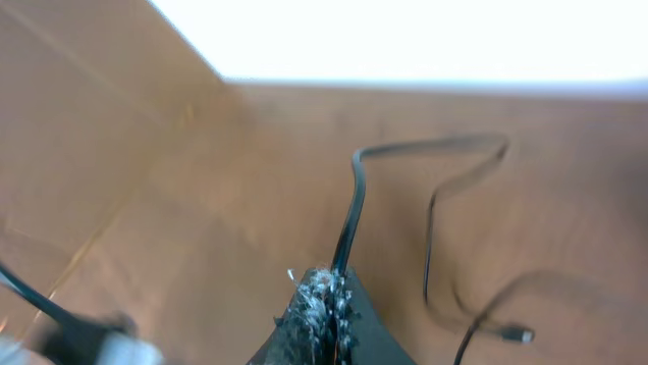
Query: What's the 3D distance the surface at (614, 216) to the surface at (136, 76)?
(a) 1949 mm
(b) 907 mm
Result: b
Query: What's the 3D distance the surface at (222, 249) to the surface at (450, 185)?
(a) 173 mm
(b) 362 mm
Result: b
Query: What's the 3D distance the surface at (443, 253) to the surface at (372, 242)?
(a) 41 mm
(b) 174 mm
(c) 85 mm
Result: c
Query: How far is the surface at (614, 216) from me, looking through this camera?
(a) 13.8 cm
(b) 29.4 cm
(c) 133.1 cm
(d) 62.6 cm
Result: b
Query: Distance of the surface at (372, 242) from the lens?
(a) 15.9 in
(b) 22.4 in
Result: a
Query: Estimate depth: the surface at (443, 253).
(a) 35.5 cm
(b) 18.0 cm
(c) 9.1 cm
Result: a
